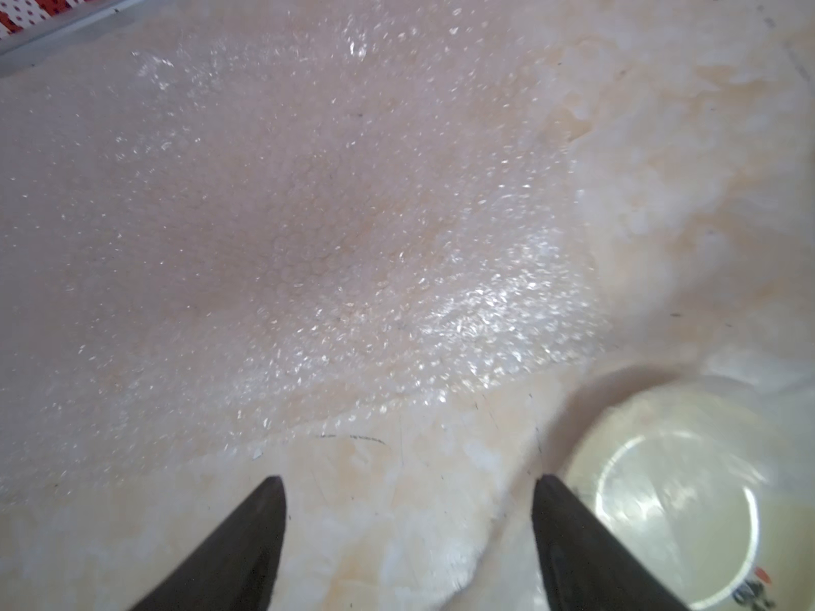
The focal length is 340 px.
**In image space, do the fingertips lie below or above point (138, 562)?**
Above

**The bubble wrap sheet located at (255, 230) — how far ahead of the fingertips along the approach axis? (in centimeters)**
17.6 cm

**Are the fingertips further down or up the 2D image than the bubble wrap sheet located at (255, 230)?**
Down

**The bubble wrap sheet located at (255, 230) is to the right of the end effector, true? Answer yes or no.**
No

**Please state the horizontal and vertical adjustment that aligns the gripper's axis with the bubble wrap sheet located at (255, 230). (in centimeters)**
Left by 10.8 cm, up by 2.1 cm

